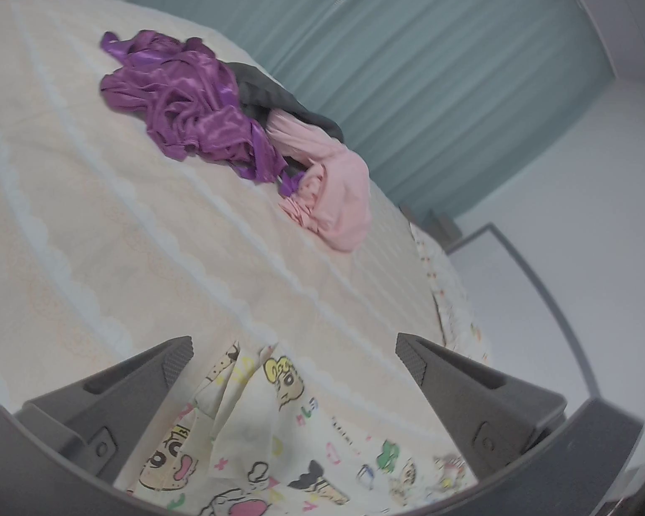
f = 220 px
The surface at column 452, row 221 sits 147.4 cm from the camera.
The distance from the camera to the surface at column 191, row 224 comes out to 17.0 cm.
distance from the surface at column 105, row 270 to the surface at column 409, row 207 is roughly 172.4 cm
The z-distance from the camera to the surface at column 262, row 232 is 24.1 cm.
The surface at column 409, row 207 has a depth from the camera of 157.6 cm.
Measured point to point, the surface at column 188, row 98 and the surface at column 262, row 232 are 18.4 cm apart.
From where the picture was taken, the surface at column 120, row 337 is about 9.3 cm away.
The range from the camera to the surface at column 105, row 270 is 9.9 cm.
